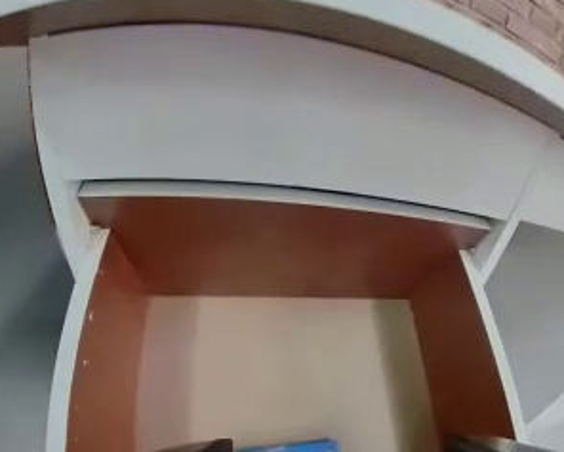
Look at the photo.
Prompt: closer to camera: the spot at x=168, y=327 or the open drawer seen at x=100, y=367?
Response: The open drawer seen at x=100, y=367.

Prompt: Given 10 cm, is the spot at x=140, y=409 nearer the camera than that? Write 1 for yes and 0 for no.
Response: 0

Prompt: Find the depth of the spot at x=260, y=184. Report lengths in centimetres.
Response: ~17 cm.

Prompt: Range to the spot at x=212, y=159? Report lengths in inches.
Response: ~6 in.

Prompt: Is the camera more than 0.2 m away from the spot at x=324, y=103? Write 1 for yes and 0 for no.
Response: 0

